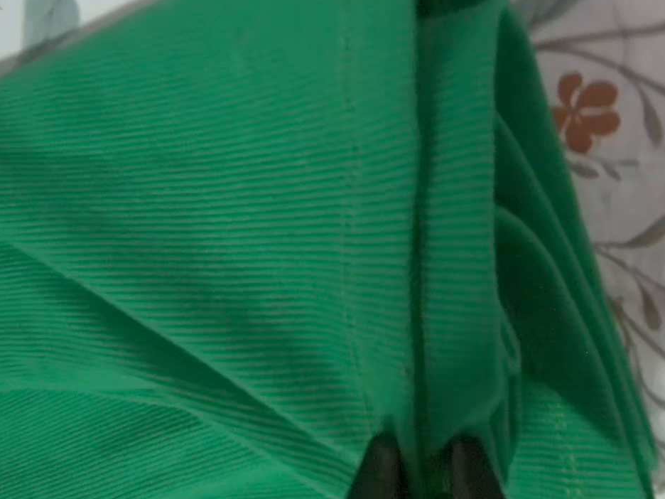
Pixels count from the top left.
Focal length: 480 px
<question>Tell me the distance between the camera and the surface at (148, 248).</question>
<answer>12.8 cm</answer>
<question>How far from the surface at (195, 340) is the surface at (148, 248)?</question>
<answer>2.4 cm</answer>
<question>Which has the larger depth value, the surface at (17, 411) or the surface at (168, 96)?</question>
<answer>the surface at (17, 411)</answer>
<question>Range to the surface at (172, 295)?</question>
<answer>12.5 cm</answer>
<question>Let me know the depth of the surface at (195, 340).</question>
<answer>12.2 cm</answer>
<question>distance from the surface at (172, 295) to the surface at (131, 42)?</question>
<answer>5.8 cm</answer>
<question>How far off is the surface at (131, 42) from whoever took this picture?</question>
<answer>12.2 cm</answer>
